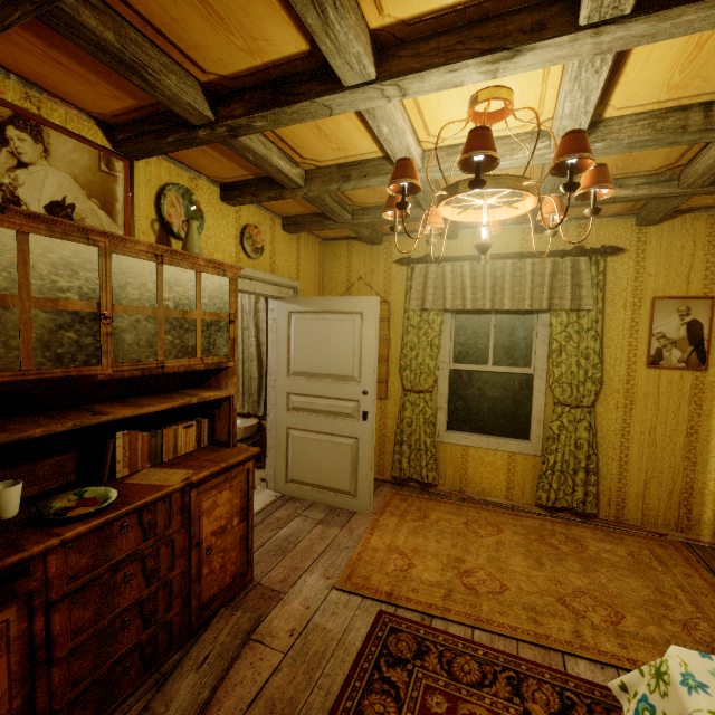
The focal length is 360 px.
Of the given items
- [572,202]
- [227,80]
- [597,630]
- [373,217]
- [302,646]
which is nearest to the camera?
[227,80]

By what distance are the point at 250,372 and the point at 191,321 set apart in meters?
2.75

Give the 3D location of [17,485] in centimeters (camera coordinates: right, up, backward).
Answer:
(-144, -54, -151)

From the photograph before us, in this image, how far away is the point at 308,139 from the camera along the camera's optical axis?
2.14 metres

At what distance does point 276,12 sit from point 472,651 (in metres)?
3.13

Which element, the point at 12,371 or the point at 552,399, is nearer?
the point at 12,371

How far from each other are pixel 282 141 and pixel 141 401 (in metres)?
1.75

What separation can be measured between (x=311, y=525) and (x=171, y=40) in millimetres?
3383

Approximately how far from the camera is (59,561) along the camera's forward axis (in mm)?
1411

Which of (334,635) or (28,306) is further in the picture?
(334,635)

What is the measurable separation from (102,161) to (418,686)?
3283 millimetres

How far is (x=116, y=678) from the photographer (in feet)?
5.47

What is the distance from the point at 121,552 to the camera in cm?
165

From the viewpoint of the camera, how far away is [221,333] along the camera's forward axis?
2334mm

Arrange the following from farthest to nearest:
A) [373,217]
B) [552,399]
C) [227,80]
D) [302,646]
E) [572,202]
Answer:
[552,399]
[373,217]
[572,202]
[302,646]
[227,80]

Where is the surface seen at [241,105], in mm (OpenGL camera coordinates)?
(-556, 1210, -1718)

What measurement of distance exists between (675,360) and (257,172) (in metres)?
3.84

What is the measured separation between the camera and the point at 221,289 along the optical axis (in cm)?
231

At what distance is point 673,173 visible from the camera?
2.43 m

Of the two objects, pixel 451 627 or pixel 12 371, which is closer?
pixel 12 371

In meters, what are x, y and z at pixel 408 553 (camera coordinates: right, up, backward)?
(0.41, -1.58, -2.88)

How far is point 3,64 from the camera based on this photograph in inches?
62.8

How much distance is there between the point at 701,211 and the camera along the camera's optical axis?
3.05 meters
